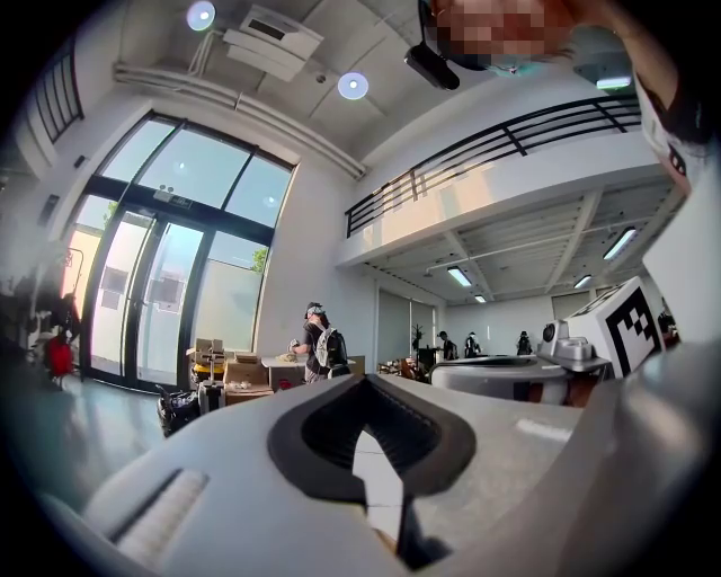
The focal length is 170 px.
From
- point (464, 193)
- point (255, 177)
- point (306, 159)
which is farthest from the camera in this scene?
point (306, 159)

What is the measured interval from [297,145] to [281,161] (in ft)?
1.546

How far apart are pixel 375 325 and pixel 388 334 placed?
61.6 centimetres

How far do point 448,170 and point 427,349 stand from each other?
160.42 inches

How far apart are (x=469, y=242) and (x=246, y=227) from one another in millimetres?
3474

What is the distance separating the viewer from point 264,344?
2.045m

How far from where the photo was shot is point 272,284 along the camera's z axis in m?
2.247

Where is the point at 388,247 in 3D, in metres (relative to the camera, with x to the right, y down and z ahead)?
(0.343, -0.602, 2.266)

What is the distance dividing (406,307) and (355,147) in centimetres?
435.4

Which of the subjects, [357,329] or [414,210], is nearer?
[414,210]

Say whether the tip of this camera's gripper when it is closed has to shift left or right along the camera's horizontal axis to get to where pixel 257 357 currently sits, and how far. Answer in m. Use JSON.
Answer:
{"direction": "left", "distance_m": 1.273}

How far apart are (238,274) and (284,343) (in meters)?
1.220

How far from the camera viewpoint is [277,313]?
223.8cm

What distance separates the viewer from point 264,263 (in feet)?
8.010

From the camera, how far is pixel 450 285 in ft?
14.313

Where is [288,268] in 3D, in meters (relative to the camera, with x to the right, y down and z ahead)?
(-1.124, -0.342, 2.444)

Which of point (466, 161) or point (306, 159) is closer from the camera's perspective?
point (466, 161)

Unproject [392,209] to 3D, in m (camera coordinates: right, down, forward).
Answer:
(0.481, -1.343, 2.587)

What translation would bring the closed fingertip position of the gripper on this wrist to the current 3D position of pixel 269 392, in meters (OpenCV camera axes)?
(-0.925, 0.947, 1.292)

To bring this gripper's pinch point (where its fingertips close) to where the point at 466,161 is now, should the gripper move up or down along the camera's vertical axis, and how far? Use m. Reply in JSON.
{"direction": "up", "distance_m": 1.785}

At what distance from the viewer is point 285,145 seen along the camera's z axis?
2505 millimetres

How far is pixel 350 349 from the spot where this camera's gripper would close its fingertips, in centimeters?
303.8

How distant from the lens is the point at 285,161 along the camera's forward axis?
279.5 cm

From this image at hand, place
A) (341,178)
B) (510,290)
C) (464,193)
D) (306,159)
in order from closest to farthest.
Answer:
(464,193) < (306,159) < (341,178) < (510,290)

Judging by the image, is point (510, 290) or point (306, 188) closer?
point (306, 188)

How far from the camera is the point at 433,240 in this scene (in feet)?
7.885

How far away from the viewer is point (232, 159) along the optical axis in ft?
6.874
